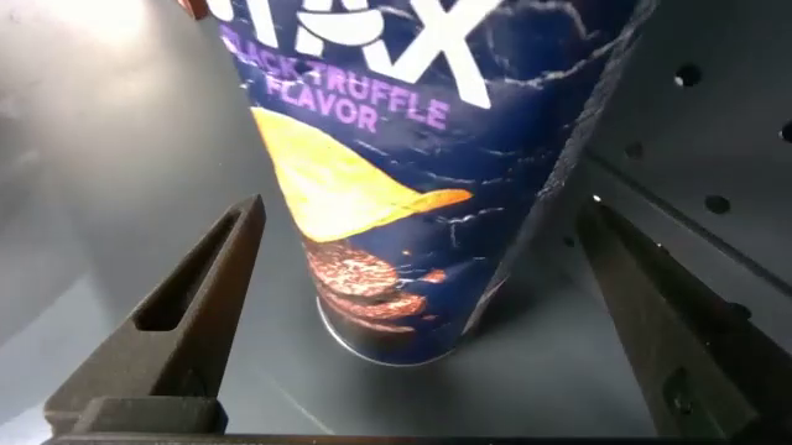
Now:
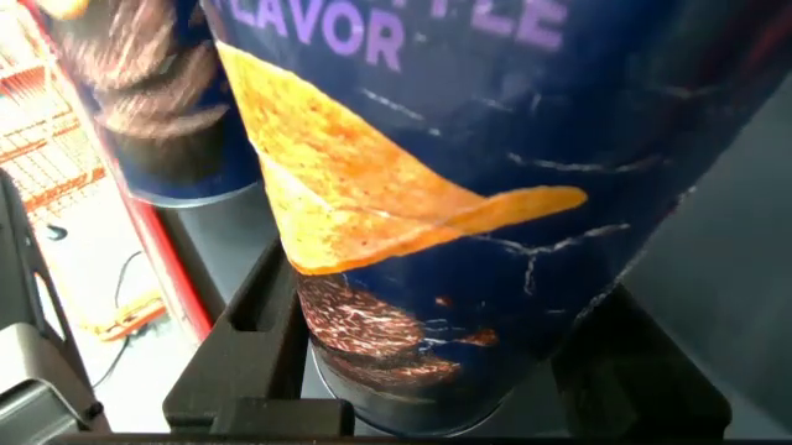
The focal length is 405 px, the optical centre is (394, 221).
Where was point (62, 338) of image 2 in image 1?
out of view
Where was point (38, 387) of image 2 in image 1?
out of view
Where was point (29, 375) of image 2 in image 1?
out of view
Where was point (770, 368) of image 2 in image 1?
out of view
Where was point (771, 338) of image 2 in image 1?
out of view
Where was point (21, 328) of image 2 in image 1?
out of view
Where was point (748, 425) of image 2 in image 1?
out of view
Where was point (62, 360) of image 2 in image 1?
out of view
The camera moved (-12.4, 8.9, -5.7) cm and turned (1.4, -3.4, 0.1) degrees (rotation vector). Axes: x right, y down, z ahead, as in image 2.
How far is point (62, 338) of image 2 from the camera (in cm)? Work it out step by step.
Same point in image 1: out of view, so can't triangulate
Depth ≈ 32.3 cm
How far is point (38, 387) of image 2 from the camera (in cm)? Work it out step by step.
Same point in image 1: out of view, so can't triangulate
Depth ≈ 26.9 cm
